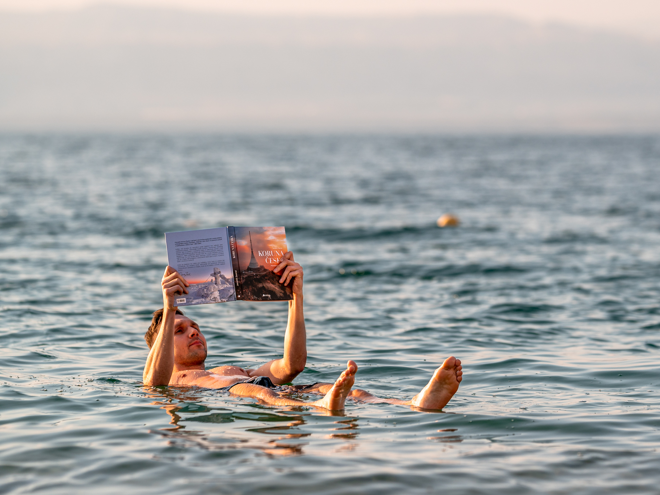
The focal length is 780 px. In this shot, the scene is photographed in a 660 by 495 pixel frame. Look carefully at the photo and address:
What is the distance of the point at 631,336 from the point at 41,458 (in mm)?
8374

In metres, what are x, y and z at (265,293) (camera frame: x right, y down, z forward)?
(-0.59, 0.43, 7.19)

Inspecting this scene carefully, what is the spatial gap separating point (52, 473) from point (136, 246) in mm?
14998

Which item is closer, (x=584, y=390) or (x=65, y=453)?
(x=65, y=453)

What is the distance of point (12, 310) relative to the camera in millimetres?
12664

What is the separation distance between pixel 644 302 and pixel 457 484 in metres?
9.53

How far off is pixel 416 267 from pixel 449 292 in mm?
2761

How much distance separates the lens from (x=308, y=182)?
4537cm

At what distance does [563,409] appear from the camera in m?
7.55

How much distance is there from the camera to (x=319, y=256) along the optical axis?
19.3 metres

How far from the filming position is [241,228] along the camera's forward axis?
7.27 metres

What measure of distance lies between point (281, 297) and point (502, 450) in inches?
93.8

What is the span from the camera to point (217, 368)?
28.1ft

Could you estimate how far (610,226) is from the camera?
26.0m

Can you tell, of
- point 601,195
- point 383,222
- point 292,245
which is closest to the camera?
point 292,245

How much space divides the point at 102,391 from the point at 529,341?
5890mm

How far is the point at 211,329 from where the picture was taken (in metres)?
12.0

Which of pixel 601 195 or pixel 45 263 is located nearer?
pixel 45 263

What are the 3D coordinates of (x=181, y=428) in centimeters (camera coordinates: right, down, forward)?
(-131, 159, 690)

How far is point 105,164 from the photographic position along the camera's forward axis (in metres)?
64.4

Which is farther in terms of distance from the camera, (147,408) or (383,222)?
(383,222)

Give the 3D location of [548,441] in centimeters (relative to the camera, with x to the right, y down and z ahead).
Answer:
(185, 164, 657)

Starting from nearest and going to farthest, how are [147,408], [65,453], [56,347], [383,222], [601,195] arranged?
[65,453], [147,408], [56,347], [383,222], [601,195]
